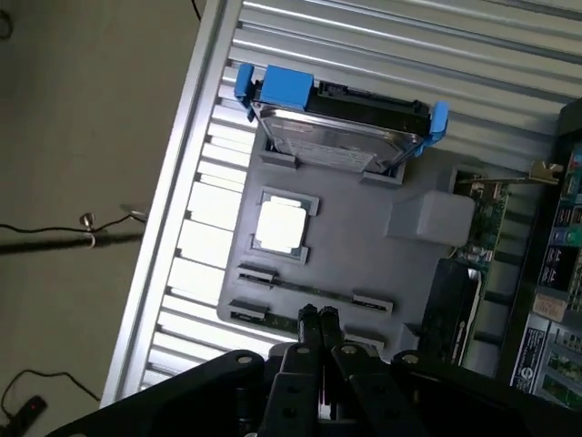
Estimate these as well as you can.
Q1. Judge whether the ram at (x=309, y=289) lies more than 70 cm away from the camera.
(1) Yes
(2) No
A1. (2) No

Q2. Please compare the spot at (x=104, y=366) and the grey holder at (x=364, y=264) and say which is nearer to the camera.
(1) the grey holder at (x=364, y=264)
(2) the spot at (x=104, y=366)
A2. (1) the grey holder at (x=364, y=264)

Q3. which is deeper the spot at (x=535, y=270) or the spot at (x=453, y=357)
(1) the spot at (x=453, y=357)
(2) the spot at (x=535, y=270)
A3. (2) the spot at (x=535, y=270)

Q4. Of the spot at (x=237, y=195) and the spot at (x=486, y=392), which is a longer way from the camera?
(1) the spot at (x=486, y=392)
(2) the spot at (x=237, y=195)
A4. (2) the spot at (x=237, y=195)

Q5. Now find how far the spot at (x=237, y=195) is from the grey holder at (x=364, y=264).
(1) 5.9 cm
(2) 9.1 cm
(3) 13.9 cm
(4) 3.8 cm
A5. (3) 13.9 cm

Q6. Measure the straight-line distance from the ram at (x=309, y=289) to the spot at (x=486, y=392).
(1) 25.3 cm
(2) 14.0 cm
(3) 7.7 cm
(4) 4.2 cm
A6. (1) 25.3 cm

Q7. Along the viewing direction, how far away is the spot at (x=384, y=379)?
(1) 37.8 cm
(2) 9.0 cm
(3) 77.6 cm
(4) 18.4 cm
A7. (2) 9.0 cm

